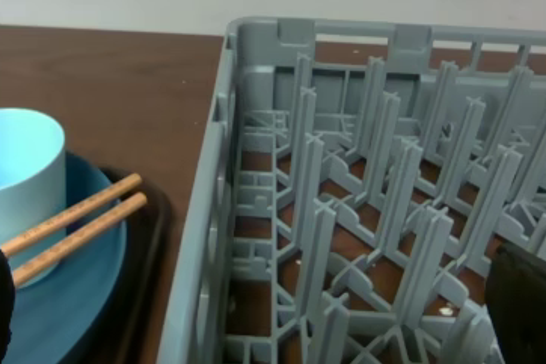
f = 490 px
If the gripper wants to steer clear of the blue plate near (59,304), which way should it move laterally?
right
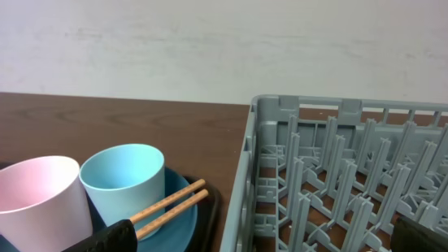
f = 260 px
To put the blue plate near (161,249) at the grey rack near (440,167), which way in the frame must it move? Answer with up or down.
up
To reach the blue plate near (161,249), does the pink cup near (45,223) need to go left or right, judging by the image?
right
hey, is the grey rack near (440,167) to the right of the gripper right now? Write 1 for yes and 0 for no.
1
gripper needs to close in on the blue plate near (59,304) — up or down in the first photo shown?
down
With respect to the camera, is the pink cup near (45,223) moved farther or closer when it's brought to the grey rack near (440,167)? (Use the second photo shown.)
farther
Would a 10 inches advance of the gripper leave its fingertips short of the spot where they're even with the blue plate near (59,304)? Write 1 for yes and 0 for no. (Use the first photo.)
0
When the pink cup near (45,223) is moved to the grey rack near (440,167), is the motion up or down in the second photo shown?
up
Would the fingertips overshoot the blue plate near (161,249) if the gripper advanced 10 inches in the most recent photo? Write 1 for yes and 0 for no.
1
